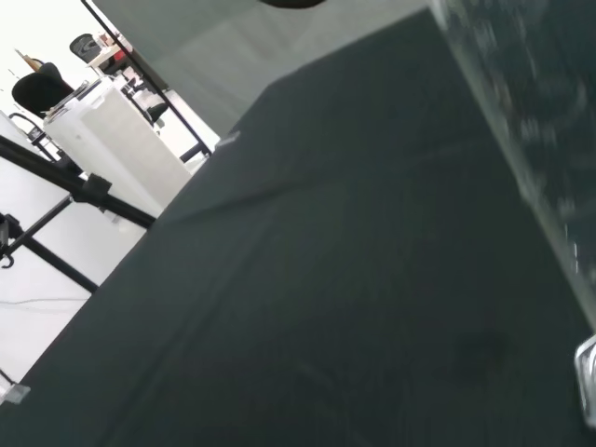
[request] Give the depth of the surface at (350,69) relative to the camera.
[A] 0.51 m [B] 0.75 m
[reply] B
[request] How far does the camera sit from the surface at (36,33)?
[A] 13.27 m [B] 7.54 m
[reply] B
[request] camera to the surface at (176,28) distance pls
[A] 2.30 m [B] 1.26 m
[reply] A
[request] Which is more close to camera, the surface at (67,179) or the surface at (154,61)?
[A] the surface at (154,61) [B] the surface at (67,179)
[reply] B
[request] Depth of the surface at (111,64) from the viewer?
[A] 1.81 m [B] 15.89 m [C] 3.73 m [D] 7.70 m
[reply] D
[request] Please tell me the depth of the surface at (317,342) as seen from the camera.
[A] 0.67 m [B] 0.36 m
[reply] B
